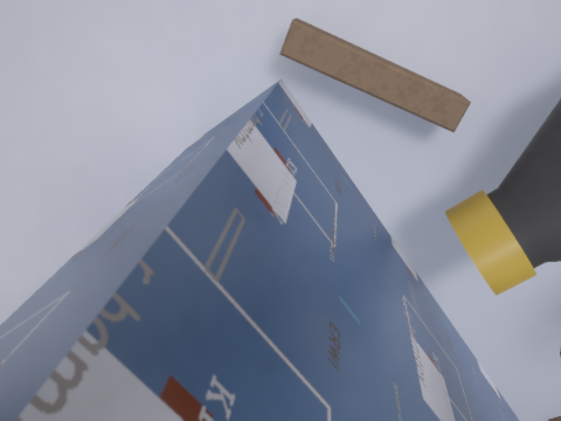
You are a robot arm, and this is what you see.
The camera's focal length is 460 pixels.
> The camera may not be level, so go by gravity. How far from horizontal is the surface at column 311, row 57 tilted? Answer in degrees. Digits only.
1
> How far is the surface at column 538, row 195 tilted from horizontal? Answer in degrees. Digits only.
54
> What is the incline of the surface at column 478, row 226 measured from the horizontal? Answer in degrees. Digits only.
54
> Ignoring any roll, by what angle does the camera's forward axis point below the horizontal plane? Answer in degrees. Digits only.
64
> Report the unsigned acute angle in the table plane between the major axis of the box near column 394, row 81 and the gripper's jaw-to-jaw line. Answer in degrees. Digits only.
24
